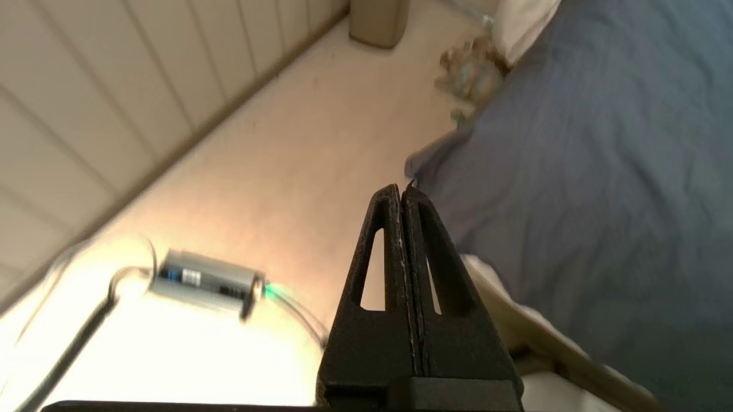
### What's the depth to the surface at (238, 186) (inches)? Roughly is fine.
~41in

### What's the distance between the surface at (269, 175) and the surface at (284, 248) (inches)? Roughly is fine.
~9in

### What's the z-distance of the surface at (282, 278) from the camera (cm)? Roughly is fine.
~95cm

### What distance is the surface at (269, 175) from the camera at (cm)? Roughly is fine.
~106cm

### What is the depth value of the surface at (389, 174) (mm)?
~1098mm

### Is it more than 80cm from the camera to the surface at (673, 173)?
No

